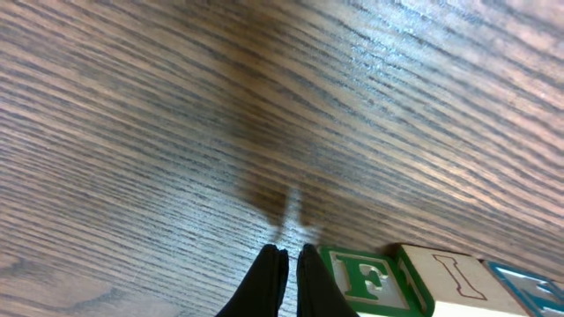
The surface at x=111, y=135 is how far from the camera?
It's about 3.8 in away.

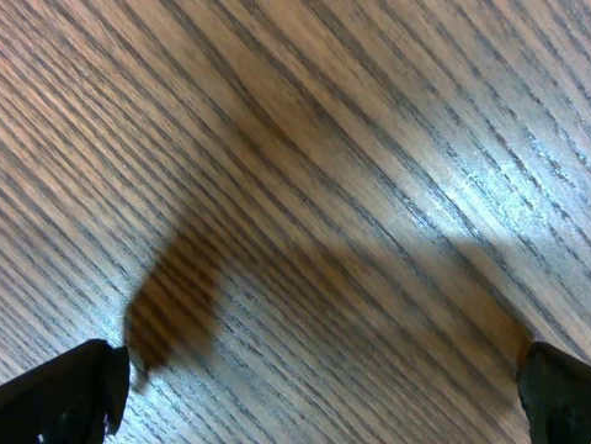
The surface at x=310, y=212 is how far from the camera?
It's about 3.6 in away.

